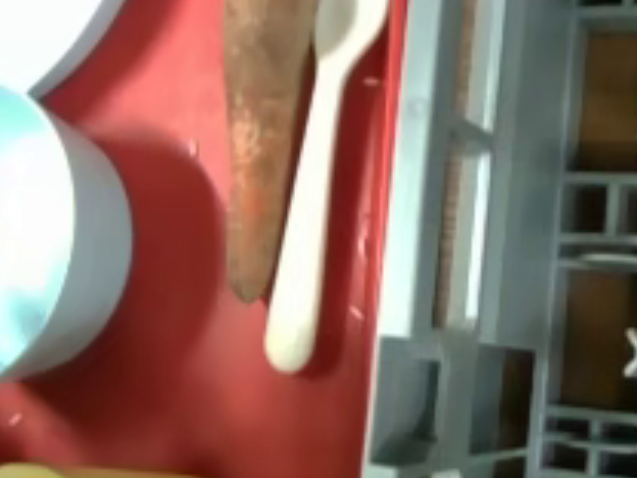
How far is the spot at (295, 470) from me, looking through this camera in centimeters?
34.8 centimeters.
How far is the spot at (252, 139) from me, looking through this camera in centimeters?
35.1 centimeters.
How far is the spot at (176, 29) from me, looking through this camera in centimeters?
40.1 centimeters.
